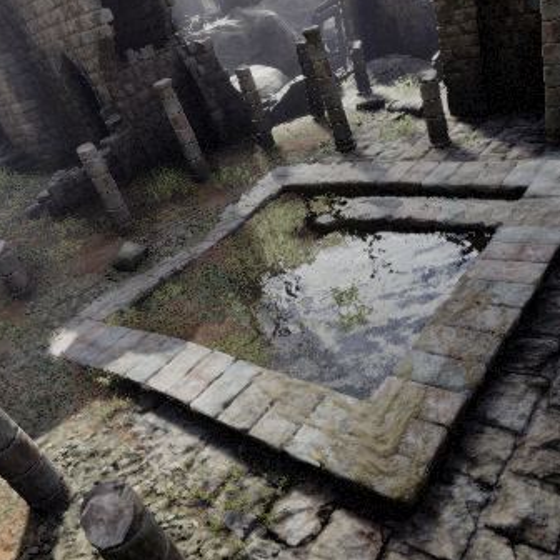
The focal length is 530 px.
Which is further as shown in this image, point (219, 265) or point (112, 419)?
point (219, 265)

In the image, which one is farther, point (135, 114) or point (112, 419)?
point (135, 114)

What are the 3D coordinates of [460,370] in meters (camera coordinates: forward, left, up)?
(7.56, -2.63, -1.33)

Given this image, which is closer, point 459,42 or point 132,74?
point 459,42

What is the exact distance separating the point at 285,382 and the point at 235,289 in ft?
15.2

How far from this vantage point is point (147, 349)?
35.0ft

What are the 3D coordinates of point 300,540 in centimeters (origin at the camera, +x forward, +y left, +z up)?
(639, -27, -320)

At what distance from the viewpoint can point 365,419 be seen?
7.26m

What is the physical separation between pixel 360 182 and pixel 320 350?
6596 millimetres

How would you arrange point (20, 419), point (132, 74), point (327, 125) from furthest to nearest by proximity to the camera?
point (327, 125) → point (132, 74) → point (20, 419)

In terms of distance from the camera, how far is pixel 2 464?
24.3 feet

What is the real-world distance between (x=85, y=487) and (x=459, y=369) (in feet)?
19.4

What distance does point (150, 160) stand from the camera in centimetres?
1967

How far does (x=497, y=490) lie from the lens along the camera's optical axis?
242 inches

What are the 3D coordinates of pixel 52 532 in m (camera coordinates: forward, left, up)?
(7.60, 3.21, -3.60)

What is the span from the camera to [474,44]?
1633 centimetres

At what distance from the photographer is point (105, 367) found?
10.6 m

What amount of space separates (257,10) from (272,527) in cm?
3246

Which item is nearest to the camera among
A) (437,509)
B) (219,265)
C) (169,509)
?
(437,509)

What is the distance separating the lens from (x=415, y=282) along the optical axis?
10.8 meters

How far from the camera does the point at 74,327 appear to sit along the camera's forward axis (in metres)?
12.9

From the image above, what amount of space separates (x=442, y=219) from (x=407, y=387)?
251 inches

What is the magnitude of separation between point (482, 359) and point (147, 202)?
42.5ft
